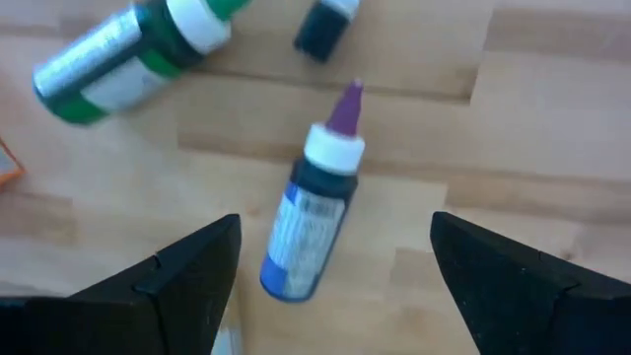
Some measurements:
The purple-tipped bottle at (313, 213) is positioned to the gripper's left.
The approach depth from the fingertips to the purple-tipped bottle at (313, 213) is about 4.3 cm.
